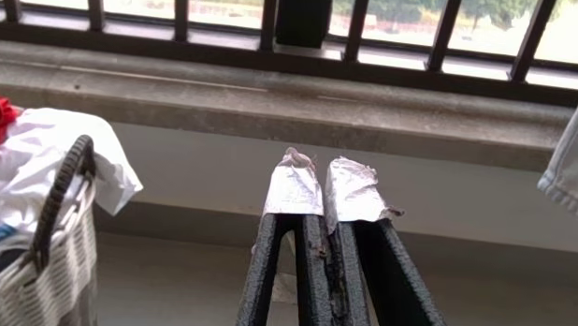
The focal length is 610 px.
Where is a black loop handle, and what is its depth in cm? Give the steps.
Pixel: (77, 161)
Edge pixels: (30, 256), (92, 142)
Size in pixels = √((92 - 30)² + (256 - 142)²) = 130 px
Physical size ≈ 12.7 cm
Depth = focal length × physical size / size in pixels = 610 × 12.7 / 130 = 59.6 cm
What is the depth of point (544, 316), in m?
1.003
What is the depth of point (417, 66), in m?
0.921
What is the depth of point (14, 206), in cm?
59.5
